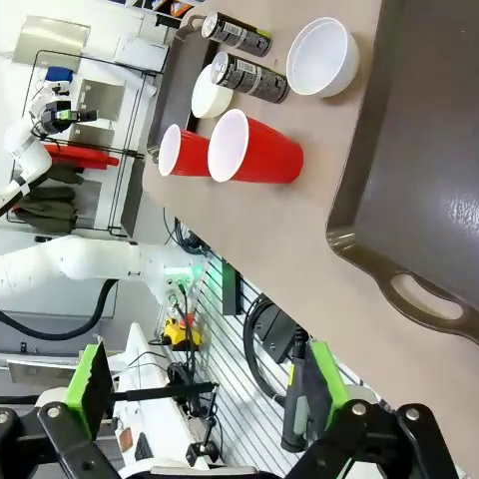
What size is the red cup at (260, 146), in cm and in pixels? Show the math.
Actual span ≈ 13.0 cm
Endpoints: (210, 145), (300, 147)
Span in the image = √((300 − 210)² + (147 − 145)²) = 90 px
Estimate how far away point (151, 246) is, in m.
1.032
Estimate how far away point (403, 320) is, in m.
0.321
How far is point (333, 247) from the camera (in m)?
0.387
